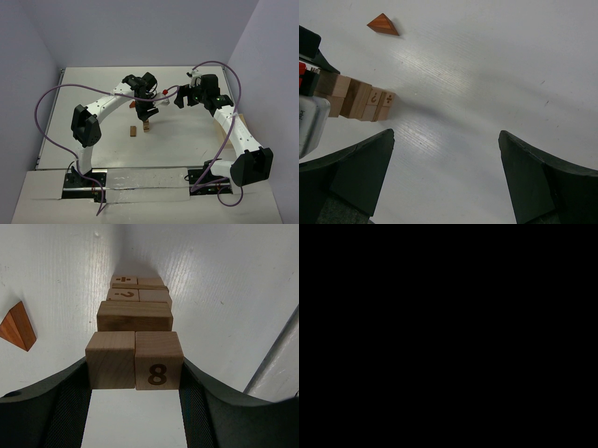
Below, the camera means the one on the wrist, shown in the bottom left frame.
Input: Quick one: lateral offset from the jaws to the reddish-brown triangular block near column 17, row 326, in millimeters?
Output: Roughly 147 mm to the left for the reddish-brown triangular block near column 17, row 326.
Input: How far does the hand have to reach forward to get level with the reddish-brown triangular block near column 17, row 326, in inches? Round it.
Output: 3 in forward.
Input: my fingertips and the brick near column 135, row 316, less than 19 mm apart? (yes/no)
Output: no
